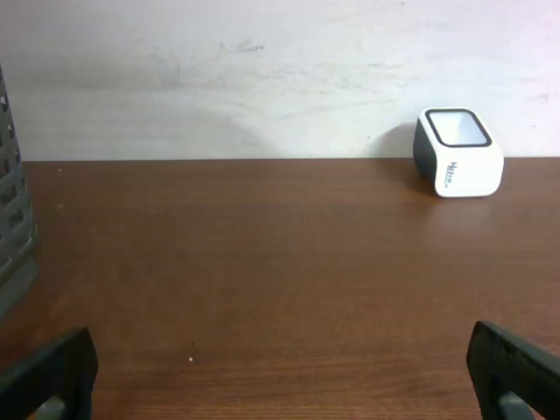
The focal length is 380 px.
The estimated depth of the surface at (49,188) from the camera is 544 mm.
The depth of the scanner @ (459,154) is 483 mm.
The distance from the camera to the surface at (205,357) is 293 mm.
